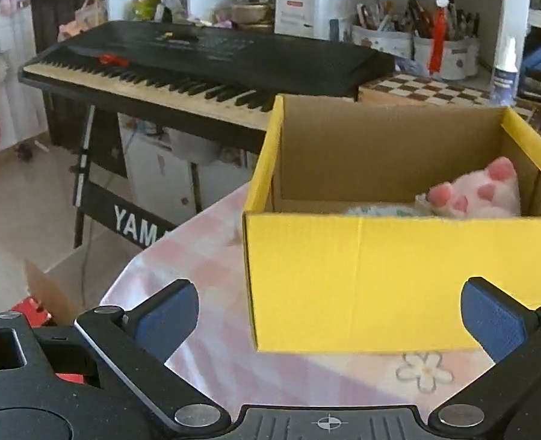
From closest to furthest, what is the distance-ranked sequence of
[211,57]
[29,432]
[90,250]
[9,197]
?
[29,432], [211,57], [90,250], [9,197]

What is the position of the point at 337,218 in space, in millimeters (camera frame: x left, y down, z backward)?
(-36, -1, -240)

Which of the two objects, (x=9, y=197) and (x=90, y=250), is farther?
(x=9, y=197)

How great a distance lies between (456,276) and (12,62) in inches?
99.90

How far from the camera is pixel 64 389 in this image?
0.225 feet

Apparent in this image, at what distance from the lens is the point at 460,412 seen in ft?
0.199

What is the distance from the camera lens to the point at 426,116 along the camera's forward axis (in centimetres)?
41.1

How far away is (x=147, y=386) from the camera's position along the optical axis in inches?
2.84

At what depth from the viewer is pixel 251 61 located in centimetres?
82.2

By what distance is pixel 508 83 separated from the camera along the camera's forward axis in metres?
0.542

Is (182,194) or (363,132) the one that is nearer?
(363,132)

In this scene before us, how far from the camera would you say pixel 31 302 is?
106.3cm

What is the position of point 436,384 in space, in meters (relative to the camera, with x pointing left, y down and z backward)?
(-0.109, 0.115, -0.277)

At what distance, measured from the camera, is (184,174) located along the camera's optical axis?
1.360m

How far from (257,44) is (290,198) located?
53.2 cm

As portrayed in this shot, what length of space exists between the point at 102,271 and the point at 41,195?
33.89 inches

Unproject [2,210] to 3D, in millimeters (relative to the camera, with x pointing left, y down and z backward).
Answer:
(1302, -14, -1893)

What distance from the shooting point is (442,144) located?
1.388ft

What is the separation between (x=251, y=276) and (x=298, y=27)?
2.695 ft

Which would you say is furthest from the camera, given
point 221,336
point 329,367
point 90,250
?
point 90,250

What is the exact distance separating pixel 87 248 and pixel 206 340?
111.3cm

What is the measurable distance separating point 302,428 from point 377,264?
20.3 cm
